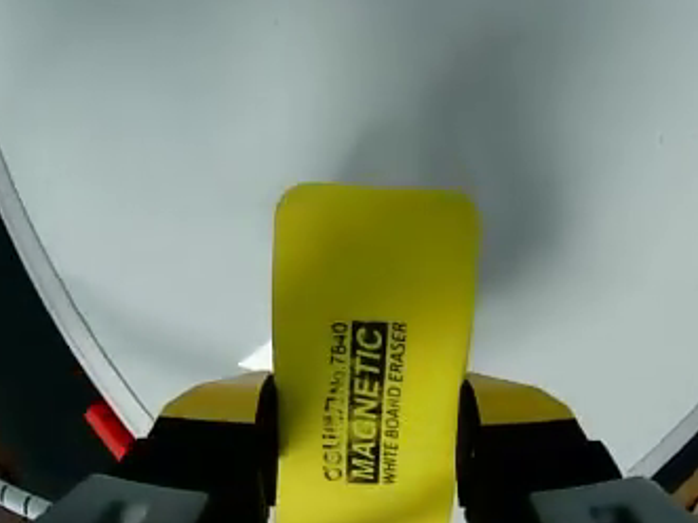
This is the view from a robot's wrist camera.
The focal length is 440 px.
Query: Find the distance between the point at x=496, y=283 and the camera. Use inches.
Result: about 6.7 inches
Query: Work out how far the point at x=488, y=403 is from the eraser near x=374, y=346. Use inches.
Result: about 1.1 inches
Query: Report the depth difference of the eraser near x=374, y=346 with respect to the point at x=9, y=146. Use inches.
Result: about -3.3 inches
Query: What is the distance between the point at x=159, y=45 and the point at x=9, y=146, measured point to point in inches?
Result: about 4.0 inches
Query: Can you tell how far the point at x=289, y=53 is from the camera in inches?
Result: about 6.5 inches
